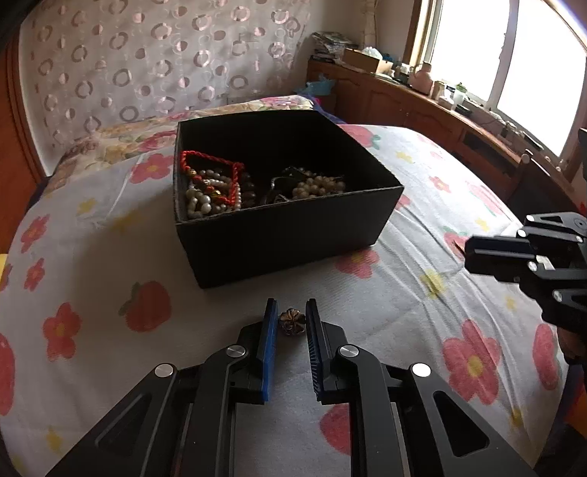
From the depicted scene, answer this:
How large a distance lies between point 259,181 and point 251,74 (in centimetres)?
195.5

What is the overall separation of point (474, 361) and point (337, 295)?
0.382 ft

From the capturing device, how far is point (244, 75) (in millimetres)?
1589

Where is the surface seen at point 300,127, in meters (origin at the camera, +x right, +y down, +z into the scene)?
(0.006, -0.103, 0.201)

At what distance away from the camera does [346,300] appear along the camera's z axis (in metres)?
0.139

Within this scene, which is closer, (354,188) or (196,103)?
(354,188)

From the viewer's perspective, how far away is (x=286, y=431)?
8.5cm

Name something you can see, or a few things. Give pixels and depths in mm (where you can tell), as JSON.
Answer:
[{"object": "red cord", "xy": [212, 178]}, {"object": "wooden cabinet", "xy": [426, 102], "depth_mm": 1042}, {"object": "black open box", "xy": [293, 236], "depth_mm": 124}, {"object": "small dark flower-shaped ornament", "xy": [291, 322], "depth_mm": 120}]

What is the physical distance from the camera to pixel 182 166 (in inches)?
5.40

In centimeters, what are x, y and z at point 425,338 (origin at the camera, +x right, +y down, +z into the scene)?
(8.5, 6.3, 12.4)

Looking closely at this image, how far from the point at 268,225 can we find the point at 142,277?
9.5cm

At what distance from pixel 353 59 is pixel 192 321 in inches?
76.86

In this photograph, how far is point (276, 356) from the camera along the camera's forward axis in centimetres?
11.2

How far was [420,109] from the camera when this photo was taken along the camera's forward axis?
3.615 ft

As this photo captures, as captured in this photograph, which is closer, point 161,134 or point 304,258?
point 304,258

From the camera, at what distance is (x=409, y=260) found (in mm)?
166

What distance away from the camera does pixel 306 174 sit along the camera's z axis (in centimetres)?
18.5
